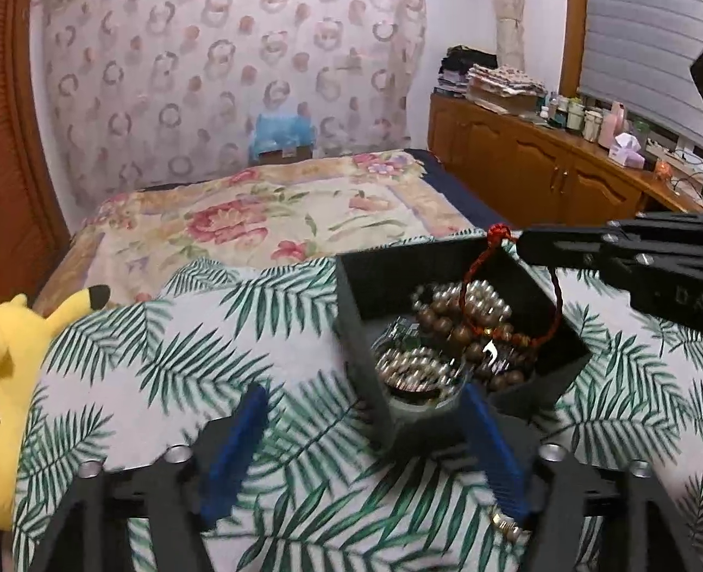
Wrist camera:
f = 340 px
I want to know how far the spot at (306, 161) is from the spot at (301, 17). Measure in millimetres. Just about 1019 millimetres.
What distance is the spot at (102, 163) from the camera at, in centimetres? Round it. Around 150 centimetres.
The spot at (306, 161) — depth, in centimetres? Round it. About 130 centimetres.
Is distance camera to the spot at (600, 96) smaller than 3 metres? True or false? true
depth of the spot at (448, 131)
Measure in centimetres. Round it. Its depth is about 188 centimetres.
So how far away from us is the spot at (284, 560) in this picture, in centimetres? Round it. Approximately 13 centimetres.
